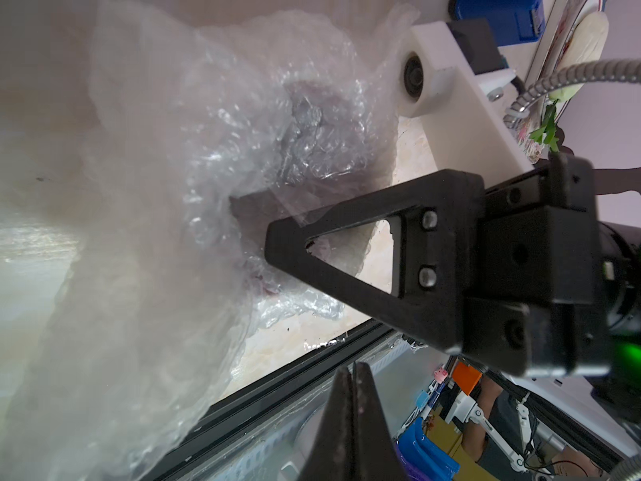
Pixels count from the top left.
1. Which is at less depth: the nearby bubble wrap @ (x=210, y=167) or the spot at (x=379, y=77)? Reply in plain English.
the nearby bubble wrap @ (x=210, y=167)
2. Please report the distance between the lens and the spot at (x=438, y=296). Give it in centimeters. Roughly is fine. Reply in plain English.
I'd say 9 cm.
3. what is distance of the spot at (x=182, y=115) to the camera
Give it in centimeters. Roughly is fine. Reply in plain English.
The camera is 7 cm from the spot at (x=182, y=115).
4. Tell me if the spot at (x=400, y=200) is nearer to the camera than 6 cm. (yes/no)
No
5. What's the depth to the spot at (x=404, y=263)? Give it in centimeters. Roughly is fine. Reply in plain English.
11 cm or so.
